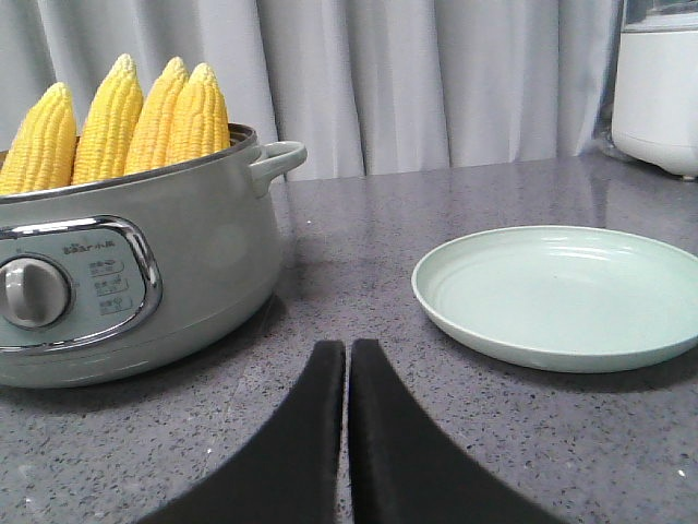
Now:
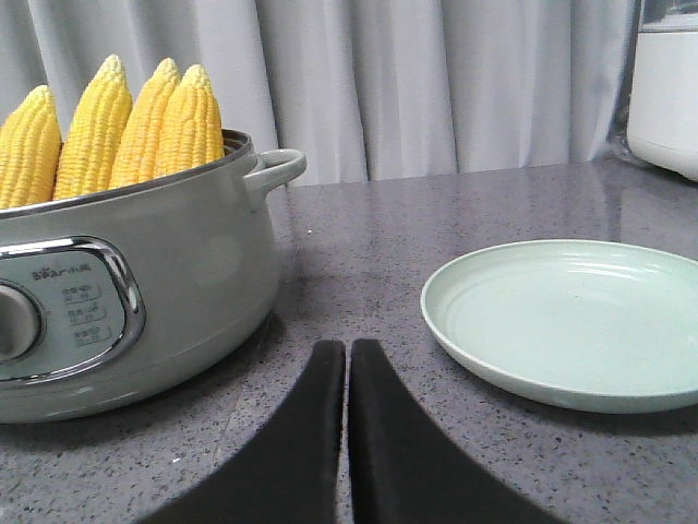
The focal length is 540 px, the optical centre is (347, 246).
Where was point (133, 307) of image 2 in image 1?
[152, 281]
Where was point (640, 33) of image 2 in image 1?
[623, 33]
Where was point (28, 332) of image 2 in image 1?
[59, 302]
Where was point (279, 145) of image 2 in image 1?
[280, 139]
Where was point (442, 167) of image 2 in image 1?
[435, 162]
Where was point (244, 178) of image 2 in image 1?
[250, 166]
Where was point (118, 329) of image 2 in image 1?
[138, 300]
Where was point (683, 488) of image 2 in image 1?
[641, 434]
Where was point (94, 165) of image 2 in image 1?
[109, 156]
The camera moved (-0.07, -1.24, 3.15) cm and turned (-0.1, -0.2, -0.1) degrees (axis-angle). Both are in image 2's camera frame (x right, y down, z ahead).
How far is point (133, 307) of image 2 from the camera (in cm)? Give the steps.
In image 1: (152, 281)
Lens distortion: small
Without the rotation = (152, 281) rotated by (0.1, 0.2, 0.1) degrees = (154, 280)
Disparity in y = 280 − 307 = -27 px
Pixels from centre = 280 − 246 = 34 px
Depth = (focal length × move down − pixels from centre × move ahead) / disparity = (540 × (-1.24) − 34 × 3.15) / (-27) = (-669.6 − 107.1) / (-27) = -776.7 / (-27) = 28.8 cm
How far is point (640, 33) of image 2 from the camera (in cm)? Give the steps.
In image 1: (623, 33)
Lens distortion: small
Without the rotation = (623, 33) rotated by (0.1, 0.2, 0.1) degrees = (626, 32)
Disparity in x = 626 − 640 = -14 px
Pixels from centre = 626 − 347 = 279 px
Depth = (focal length × move right − pixels from centre × move ahead) / disparity = (540 × (-0.07) − 279 × 3.15) / (-14) = (-37.8 − 878.85) / (-14) = -916.65 / (-14) = 65.5 cm
